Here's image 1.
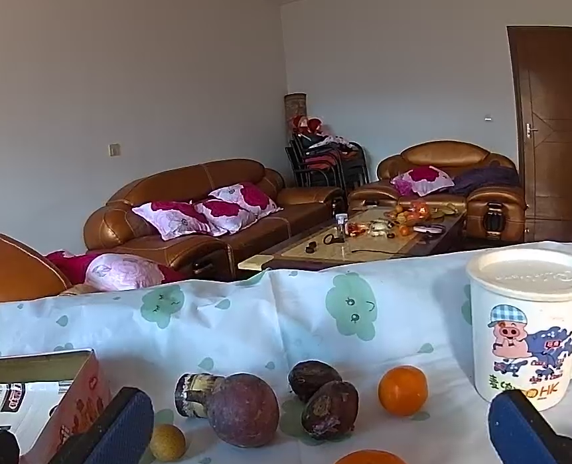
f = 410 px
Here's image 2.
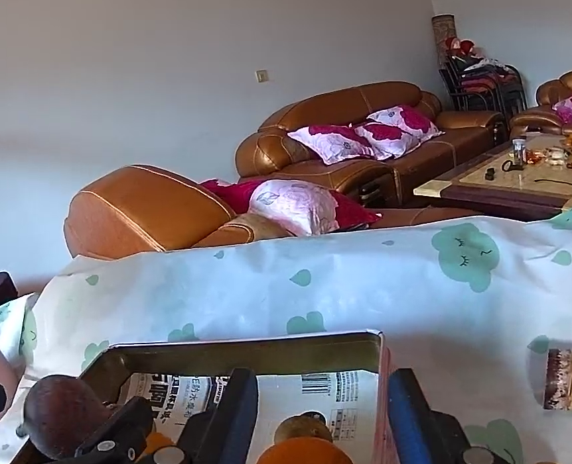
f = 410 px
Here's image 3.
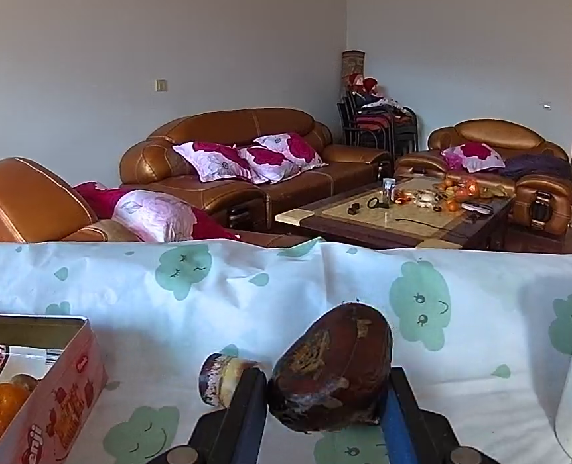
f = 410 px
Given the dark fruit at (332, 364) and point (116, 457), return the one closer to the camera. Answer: dark fruit at (332, 364)
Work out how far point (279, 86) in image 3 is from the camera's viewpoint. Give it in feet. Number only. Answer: 12.2
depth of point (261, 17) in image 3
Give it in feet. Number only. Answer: 11.1
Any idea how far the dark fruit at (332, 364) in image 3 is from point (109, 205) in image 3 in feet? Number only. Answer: 4.8
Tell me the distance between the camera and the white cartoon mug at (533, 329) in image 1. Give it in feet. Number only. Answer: 0.7
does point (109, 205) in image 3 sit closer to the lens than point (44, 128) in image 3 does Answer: Yes.
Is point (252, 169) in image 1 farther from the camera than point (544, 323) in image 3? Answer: Yes.
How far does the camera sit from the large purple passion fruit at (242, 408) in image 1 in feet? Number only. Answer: 0.8
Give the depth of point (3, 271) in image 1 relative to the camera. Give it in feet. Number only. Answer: 3.7
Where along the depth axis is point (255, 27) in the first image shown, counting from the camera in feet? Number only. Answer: 14.0
